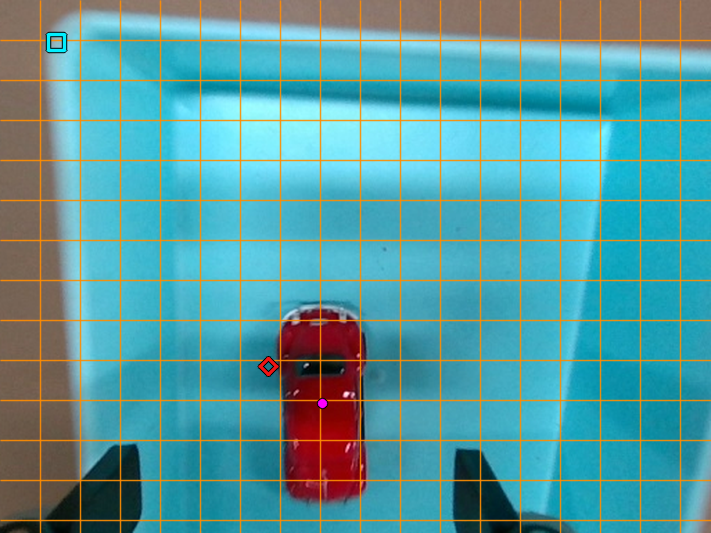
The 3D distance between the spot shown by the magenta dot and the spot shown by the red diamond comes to 54 mm.
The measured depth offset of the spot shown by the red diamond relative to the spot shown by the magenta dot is 42 mm.
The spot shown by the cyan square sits 247 mm from the camera.
